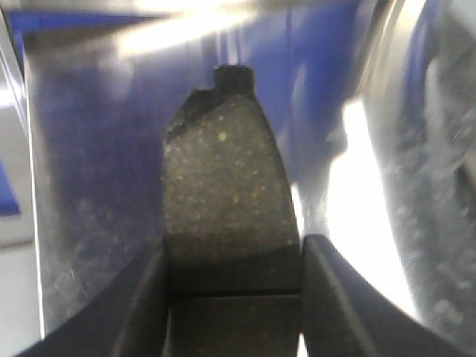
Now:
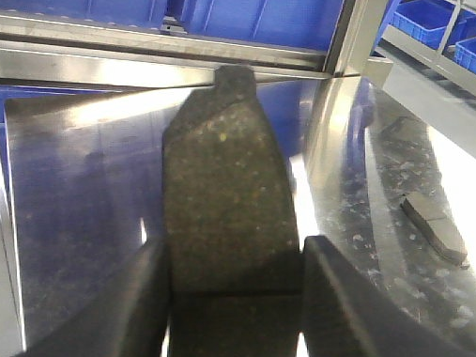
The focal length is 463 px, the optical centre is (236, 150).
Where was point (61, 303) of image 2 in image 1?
[79, 284]
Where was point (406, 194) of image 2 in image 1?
[465, 155]
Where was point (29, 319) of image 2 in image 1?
[47, 302]
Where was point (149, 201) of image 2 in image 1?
hidden
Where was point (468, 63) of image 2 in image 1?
out of view
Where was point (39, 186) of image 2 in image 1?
[59, 141]
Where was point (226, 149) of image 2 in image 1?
moved
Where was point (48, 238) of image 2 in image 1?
[67, 205]
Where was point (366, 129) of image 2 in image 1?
[428, 65]
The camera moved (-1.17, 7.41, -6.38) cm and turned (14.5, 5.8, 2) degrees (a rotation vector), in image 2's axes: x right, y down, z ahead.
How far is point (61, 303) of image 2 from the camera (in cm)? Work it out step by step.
Same point in image 1: (79, 284)
Lens distortion: small
Without the rotation = (79, 284) rotated by (-14.5, -5.8, -2) degrees = (9, 442)
Disparity in y = 442 - 303 = 139 px
Pixels from centre = 442 - 150 = 292 px
Depth = (focal length × move down - pixels from centre × move ahead) / disparity = (463 × 7.41 - 292 × (-6.38)) / 139 = (3430.83 - (-1862.96)) / 139 = 5293.79 / 139 = 38.1 cm
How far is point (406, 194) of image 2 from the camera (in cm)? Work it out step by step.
Same point in image 1: (465, 155)
Lens distortion: small
Without the rotation = (465, 155) rotated by (-14.5, -5.8, -2) degrees = (418, 265)
Disparity in y = 265 - 194 = 71 px
Pixels from centre = 265 - 150 = 115 px
Depth = (focal length × move down - pixels from centre × move ahead) / disparity = (463 × 7.41 - 115 × (-6.38)) / 71 = (3430.83 - (-733.7)) / 71 = 4164.53 / 71 = 58.7 cm
